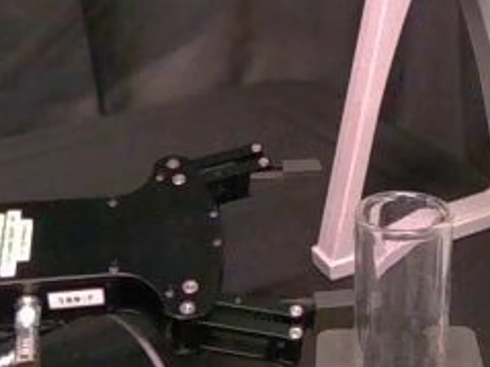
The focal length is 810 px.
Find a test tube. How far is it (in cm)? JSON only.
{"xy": [388, 257], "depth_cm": 13.2}
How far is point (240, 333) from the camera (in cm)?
31.4
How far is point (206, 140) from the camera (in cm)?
71.0
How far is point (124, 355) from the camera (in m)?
0.433
